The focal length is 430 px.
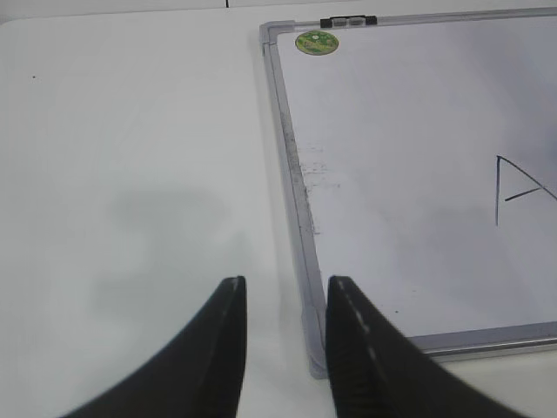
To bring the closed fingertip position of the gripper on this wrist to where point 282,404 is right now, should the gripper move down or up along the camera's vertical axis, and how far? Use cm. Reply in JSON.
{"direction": "down", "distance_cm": 10.8}

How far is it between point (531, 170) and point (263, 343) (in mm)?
297

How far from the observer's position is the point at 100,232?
0.373 m

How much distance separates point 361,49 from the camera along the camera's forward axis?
1.754 feet

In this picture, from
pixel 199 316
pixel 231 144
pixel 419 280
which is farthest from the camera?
pixel 231 144

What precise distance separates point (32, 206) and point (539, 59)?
577 mm

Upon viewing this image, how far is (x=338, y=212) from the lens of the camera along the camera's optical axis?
378mm

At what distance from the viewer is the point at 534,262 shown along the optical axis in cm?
34.6

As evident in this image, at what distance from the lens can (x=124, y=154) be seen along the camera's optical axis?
17.01 inches

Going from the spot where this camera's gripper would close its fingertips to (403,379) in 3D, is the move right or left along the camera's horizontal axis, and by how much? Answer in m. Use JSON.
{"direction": "right", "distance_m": 0.018}

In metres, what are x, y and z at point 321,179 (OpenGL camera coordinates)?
(0.040, 0.014, -0.402)

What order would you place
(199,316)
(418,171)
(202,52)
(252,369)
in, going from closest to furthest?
(199,316), (252,369), (418,171), (202,52)

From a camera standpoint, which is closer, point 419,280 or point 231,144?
point 419,280

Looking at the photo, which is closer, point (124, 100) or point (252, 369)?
point (252, 369)

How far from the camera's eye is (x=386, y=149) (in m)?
0.425

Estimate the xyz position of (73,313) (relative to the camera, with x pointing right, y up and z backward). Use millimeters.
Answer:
(-155, -90, -327)

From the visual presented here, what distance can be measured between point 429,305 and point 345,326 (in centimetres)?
25.9

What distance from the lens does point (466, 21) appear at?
573mm

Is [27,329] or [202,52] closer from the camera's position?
[27,329]

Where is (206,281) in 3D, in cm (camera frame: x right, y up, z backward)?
(-5.8, -7.0, -34.3)

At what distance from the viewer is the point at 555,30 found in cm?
56.2

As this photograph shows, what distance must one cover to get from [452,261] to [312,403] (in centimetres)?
15.7

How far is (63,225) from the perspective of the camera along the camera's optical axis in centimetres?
37.8

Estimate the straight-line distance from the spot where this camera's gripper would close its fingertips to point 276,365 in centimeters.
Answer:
20.3

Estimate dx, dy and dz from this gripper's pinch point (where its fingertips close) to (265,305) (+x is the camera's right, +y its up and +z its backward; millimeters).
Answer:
(-12, -54, -210)

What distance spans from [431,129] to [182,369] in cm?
42.0

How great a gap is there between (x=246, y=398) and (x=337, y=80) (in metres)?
0.350
